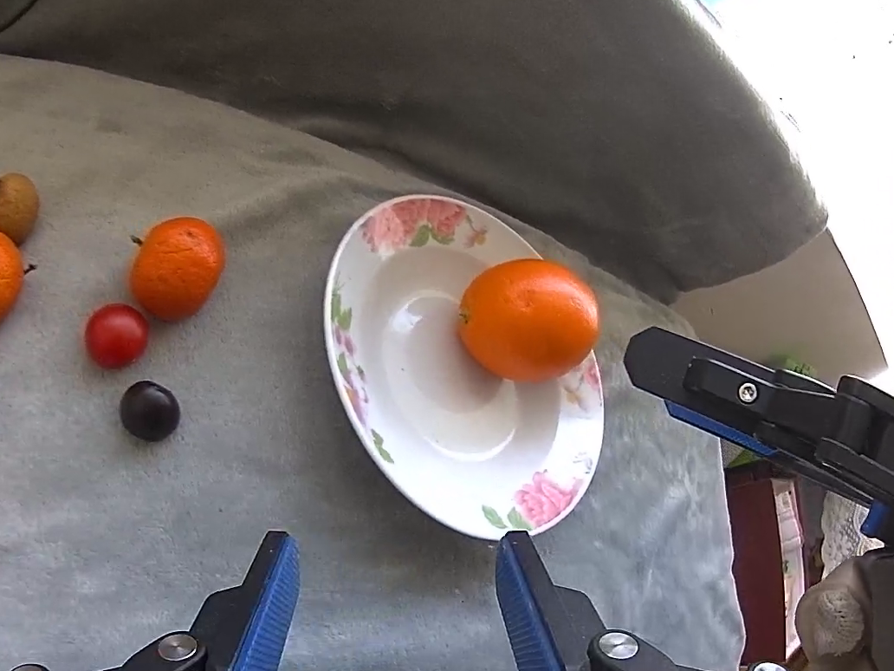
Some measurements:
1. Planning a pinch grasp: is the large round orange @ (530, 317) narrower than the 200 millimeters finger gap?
yes
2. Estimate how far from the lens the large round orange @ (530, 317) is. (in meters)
0.243 meters
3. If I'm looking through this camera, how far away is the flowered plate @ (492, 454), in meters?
0.271 meters
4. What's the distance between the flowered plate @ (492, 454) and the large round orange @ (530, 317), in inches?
2.9 inches
